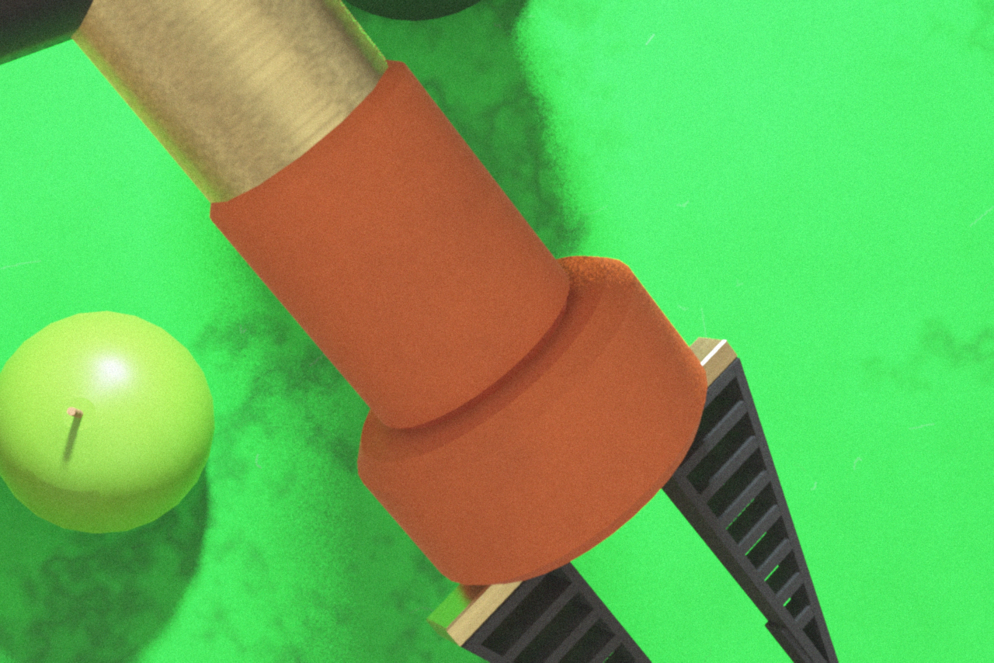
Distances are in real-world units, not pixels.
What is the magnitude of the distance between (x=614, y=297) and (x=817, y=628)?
11.6 centimetres

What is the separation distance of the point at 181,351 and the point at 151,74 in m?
0.207

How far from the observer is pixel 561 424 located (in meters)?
0.374

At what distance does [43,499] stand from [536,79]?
0.216 meters

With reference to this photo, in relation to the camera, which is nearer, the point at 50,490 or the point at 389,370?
the point at 389,370

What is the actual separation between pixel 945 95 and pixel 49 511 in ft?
1.072

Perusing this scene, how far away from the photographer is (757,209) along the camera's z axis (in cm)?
60.2

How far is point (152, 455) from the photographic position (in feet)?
1.751

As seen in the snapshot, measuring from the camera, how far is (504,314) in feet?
1.246

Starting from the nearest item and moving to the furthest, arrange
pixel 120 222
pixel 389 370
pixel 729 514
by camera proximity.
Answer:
pixel 389 370 → pixel 729 514 → pixel 120 222

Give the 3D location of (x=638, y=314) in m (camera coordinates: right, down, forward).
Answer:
(0.031, -0.004, 0.390)

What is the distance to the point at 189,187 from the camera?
0.602 metres

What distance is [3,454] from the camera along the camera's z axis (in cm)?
53.7

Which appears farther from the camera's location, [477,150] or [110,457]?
[477,150]

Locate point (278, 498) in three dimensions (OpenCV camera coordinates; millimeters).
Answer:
(-72, 55, 589)

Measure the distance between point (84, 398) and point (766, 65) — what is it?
0.255m

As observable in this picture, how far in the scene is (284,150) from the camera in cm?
36.2

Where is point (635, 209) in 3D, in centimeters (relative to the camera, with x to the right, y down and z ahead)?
(4.7, -4.1, 60.2)

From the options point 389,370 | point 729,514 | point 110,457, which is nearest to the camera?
point 389,370

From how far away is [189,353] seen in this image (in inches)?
22.10

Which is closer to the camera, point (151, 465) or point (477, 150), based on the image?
point (151, 465)

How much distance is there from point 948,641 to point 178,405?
0.262 metres

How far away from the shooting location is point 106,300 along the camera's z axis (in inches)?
23.50
